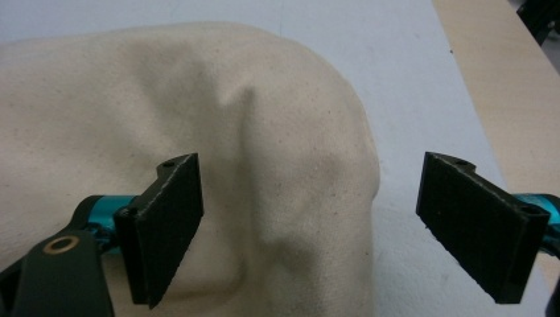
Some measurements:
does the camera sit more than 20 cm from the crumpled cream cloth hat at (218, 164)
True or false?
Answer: false
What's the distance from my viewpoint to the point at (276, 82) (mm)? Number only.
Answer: 96
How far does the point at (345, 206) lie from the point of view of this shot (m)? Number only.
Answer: 0.078
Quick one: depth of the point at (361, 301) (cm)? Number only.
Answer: 7.1
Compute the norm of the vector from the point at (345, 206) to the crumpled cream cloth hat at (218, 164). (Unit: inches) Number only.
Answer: 1.8
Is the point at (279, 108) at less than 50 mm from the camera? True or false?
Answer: false
